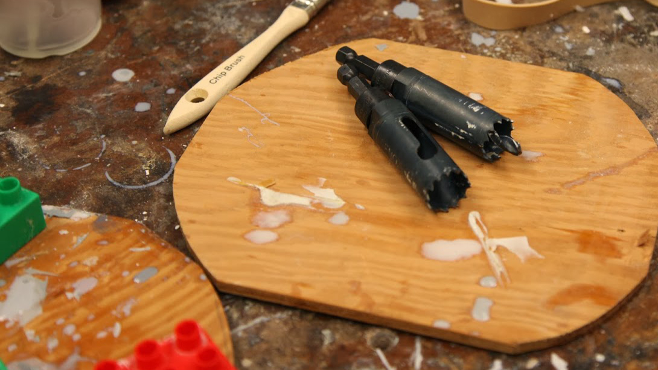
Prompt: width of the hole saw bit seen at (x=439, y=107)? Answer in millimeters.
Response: About 22 millimeters.

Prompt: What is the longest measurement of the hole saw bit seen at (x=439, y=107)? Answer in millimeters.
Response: About 106 millimeters.

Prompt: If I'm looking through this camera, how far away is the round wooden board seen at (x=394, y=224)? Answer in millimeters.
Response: About 616 millimeters.

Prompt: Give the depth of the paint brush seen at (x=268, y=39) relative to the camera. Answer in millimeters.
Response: About 728 millimeters.

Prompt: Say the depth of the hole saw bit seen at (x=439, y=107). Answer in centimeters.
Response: About 65.0 centimeters.

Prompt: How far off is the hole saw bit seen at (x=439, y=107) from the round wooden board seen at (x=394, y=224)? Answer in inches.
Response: About 2.8 inches.

